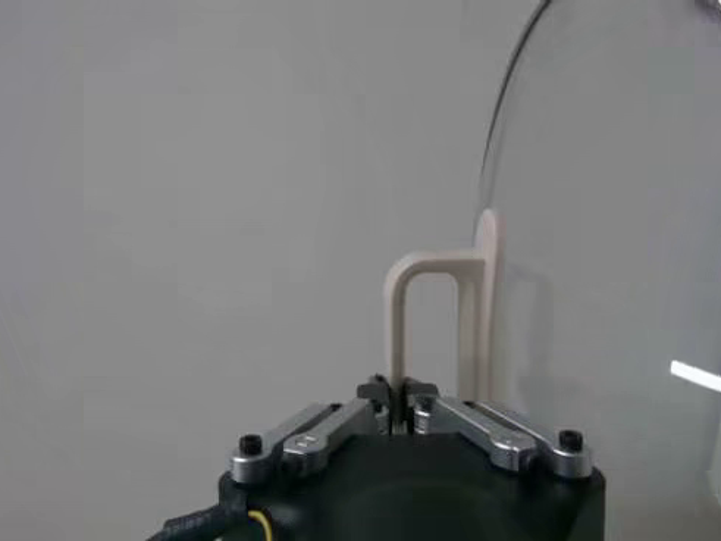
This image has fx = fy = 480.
> Please compute the straight-line distance between the spot at pixel column 306, row 168 and the spot at pixel column 35, row 407. [centimeters] Number only.
50.5
> Does the camera see the spot at pixel column 35, row 407 at a greater distance than the spot at pixel column 141, row 109?
yes
> I want to know how far the spot at pixel column 423, row 84 is from the camera. [centimeters] Number only.
51.6
> What's the distance from my viewpoint to the spot at pixel column 11, row 87? [centimeters] Number only.
60.1
> hey which is further back, the spot at pixel column 250, row 187 or the spot at pixel column 25, row 485
spot at pixel column 25, row 485
> Looking at this photo, what's the depth of the spot at pixel column 306, row 168? [centimeters] Number only.
54.9
